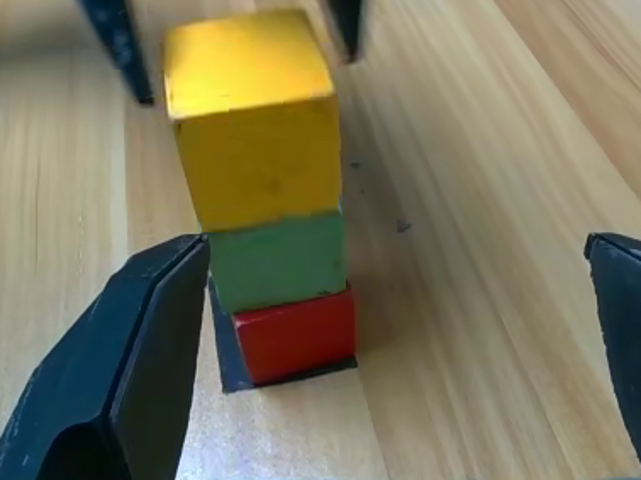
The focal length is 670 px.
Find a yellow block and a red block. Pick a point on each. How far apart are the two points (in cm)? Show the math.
Yellow block: at (248, 87), depth ~ 16.5 cm
Red block: at (306, 334), depth ~ 22.8 cm
Difference across the image ~ 7.2 cm
Depth difference = 22.8 - 16.5 = 6.3 cm
Distance = sqrt(difference across the image**2 + depth difference**2) = sqrt(7.2**2 + 6.3**2) = 9.6 cm
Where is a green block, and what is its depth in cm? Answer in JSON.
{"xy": [287, 262], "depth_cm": 20.2}
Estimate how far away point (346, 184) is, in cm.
30.4
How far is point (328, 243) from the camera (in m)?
0.200
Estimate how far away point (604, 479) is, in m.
0.211
